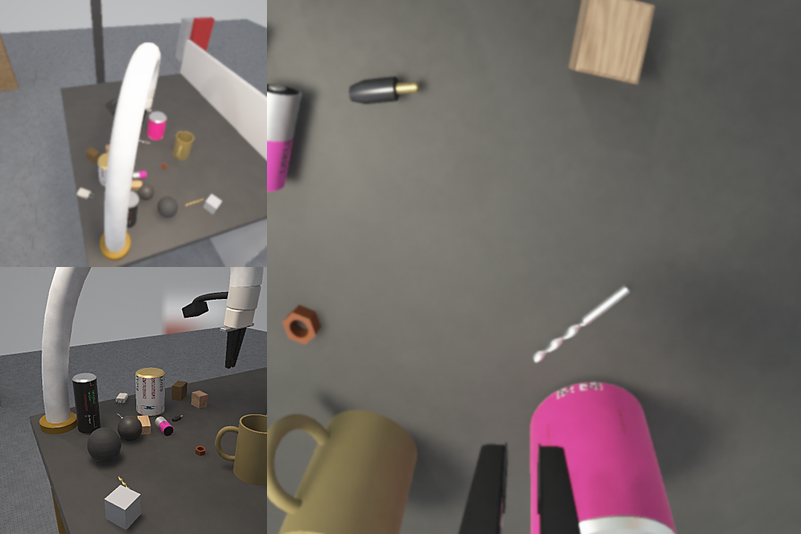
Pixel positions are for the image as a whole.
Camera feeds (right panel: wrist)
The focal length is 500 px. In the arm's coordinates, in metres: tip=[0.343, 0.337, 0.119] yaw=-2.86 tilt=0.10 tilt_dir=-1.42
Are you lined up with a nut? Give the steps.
Nut: pixel (298, 331)
Going straight down, the gripper lands at: (523, 252)
Gap right in the image ≈ -0.135 m
Gap up in the image ≈ -0.052 m
Image right, in the arm's axes = (cos(yaw), sin(yaw)) = (cos(-2.86), sin(-2.86)) = (-0.961, -0.278)
Image up, in the arm's axes = (-sin(yaw), cos(yaw)) = (0.278, -0.961)
Move = gap right · image right + gap up · image up = -0.135 · (-0.961, -0.278) + (-0.052) · (0.278, -0.961) = (0.115, 0.088) m
Target = tip + move = (0.343, 0.337) + (0.115, 0.088) = (0.458, 0.425) m
Distance to move = √(0.115² + 0.088²) = 0.145 m
Lined up (within 0.02 m)? 0.145 ≥ 0.02, so no
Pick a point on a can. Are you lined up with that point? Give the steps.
Can: pixel (604, 463)
Going straight down, the gripper lands at: (523, 252)
Gap right in the image ≈ 0.042 m
Gap up in the image ≈ -0.081 m
Image right, in the arm's axes = (cos(yaw), sin(yaw)) = (cos(-2.86), sin(-2.86)) = (-0.961, -0.278)
Image up, in the arm's axes = (-sin(yaw), cos(yaw)) = (0.278, -0.961)
Move = gap right · image right + gap up · image up = 0.042 · (-0.961, -0.278) + (-0.081) · (0.278, -0.961) = (-0.063, 0.066) m
Target = tip + move = (0.343, 0.337) + (-0.063, 0.066) = (0.280, 0.403) m
Distance to move = √((-0.063)² + 0.066²) = 0.091 m
Lined up (within 0.02 m)? 0.091 ≥ 0.02, so no
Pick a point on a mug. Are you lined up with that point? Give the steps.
Mug: pixel (343, 478)
Going straight down, the gripper lands at: (523, 252)
Gap right in the image ≈ -0.100 m
Gap up in the image ≈ -0.115 m
Image right, in the arm's axes = (cos(yaw), sin(yaw)) = (cos(-2.86), sin(-2.86)) = (-0.961, -0.278)
Image up, in the arm's axes = (-sin(yaw), cos(yaw)) = (0.278, -0.961)
Move = gap right · image right + gap up · image up = -0.100 · (-0.961, -0.278) + (-0.115) · (0.278, -0.961) = (0.064, 0.138) m
Target = tip + move = (0.343, 0.337) + (0.064, 0.138) = (0.407, 0.475) m
Distance to move = √(0.064² + 0.138²) = 0.152 m
Lined up (within 0.02 m)? 0.152 ≥ 0.02, so no
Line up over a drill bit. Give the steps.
Drill bit: pixel (584, 321)
Going straight down, the gripper lands at: (523, 252)
Gap right in the image ≈ 0.035 m
Gap up in the image ≈ -0.038 m
Image right, in the arm's axes = (cos(yaw), sin(yaw)) = (cos(-2.86), sin(-2.86)) = (-0.961, -0.278)
Image up, in the arm's axes = (-sin(yaw), cos(yaw)) = (0.278, -0.961)
Move = gap right · image right + gap up · image up = 0.035 · (-0.961, -0.278) + (-0.038) · (0.278, -0.961) = (-0.044, 0.027) m
Target = tip + move = (0.343, 0.337) + (-0.044, 0.027) = (0.299, 0.364) m
Distance to move = √((-0.044)² + 0.027²) = 0.052 m
Lined up already (within 0.02 m)? 0.052 ≥ 0.02, so no
